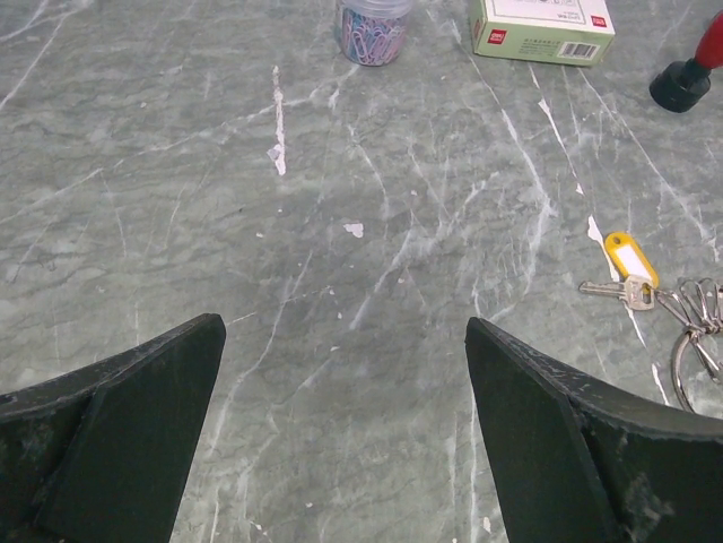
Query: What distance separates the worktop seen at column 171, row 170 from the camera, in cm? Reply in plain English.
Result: The distance from the camera to the worktop seen at column 171, row 170 is 29.8cm.
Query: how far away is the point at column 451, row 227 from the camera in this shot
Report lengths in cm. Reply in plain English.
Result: Relative to the camera, the point at column 451, row 227 sits at a depth of 30.9cm.
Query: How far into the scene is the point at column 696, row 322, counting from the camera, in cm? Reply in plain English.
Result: The z-distance from the camera to the point at column 696, row 322 is 30.4cm.
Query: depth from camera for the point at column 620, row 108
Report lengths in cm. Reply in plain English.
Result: The z-distance from the camera to the point at column 620, row 108 is 38.3cm.
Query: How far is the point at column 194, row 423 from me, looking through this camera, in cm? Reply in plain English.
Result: The camera sees the point at column 194, row 423 at a depth of 12.8cm.
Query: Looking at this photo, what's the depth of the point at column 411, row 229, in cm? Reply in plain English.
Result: The range from the camera to the point at column 411, row 229 is 30.4cm.
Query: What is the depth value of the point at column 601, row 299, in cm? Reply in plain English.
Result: Measured from the camera, the point at column 601, row 299 is 30.2cm away.
